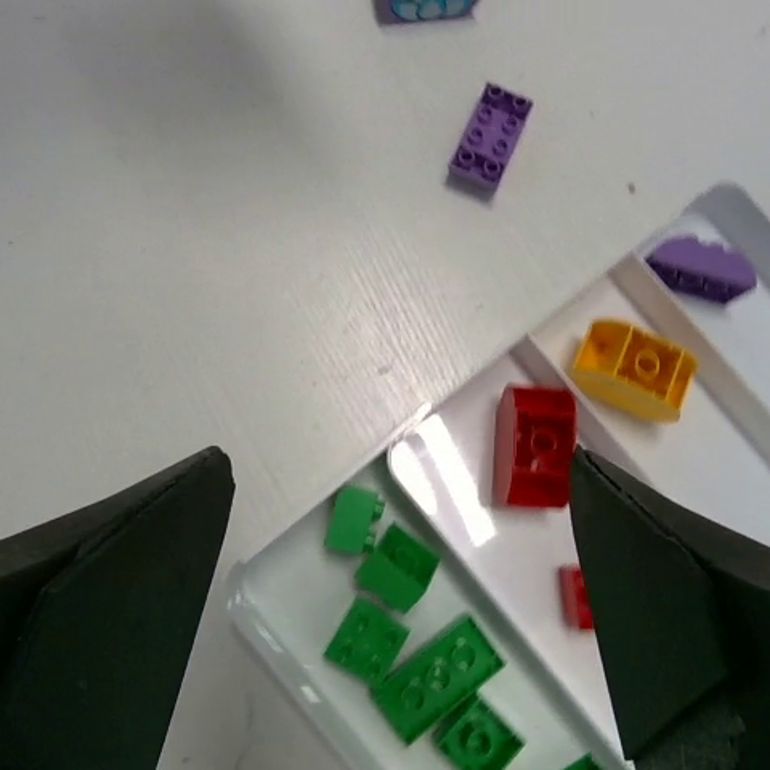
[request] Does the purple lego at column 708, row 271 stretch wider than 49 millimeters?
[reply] No.
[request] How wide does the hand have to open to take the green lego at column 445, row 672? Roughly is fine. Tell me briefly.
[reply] 32 millimeters
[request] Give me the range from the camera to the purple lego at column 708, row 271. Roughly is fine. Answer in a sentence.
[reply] The depth is 353 millimeters.
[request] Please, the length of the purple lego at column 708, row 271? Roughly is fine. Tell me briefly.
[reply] 64 millimeters end to end.
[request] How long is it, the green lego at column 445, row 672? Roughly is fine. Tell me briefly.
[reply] Somewhere around 62 millimeters.
